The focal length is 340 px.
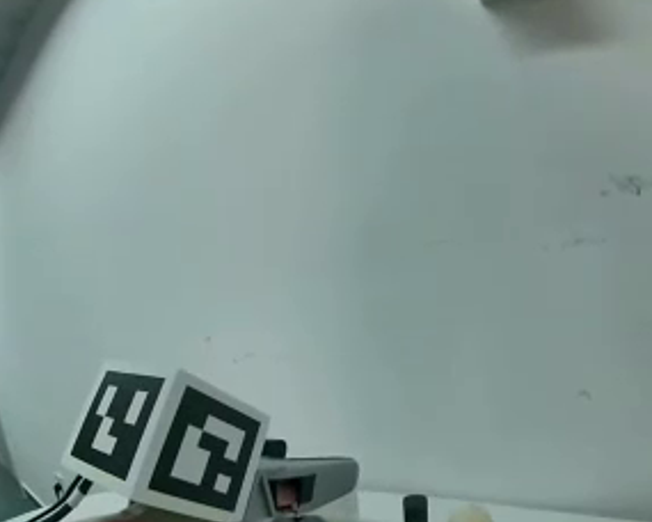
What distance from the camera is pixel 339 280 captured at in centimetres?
41.9

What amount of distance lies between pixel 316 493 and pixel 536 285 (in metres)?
0.28

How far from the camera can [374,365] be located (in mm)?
391

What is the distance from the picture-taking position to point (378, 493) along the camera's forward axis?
37.2 cm

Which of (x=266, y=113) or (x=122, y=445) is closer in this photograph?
(x=122, y=445)

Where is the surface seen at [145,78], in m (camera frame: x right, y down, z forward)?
(-0.354, -0.386, 0.642)

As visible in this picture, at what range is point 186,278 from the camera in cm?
56.1

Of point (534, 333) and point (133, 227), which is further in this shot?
point (133, 227)

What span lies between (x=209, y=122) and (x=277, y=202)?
202 millimetres

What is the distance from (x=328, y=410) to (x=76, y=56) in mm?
1175

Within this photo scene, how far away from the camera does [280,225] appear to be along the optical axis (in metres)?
0.47

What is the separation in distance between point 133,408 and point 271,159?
39.3cm

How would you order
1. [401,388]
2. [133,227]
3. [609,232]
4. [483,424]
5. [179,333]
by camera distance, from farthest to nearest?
[133,227] > [179,333] > [401,388] > [483,424] > [609,232]

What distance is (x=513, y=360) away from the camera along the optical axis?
31.8cm

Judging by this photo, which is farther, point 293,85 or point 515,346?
point 293,85

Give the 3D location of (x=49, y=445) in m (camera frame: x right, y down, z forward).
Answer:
(-1.204, 0.740, 1.080)

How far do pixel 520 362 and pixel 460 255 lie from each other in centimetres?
12.4

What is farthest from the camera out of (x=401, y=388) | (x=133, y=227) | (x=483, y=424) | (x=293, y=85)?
(x=133, y=227)

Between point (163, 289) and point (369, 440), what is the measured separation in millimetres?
446

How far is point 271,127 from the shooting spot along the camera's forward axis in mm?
477

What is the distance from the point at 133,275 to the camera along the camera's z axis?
0.65 m

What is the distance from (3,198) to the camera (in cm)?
126.5

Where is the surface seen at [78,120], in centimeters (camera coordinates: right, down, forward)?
(-64.5, -41.0, 80.6)
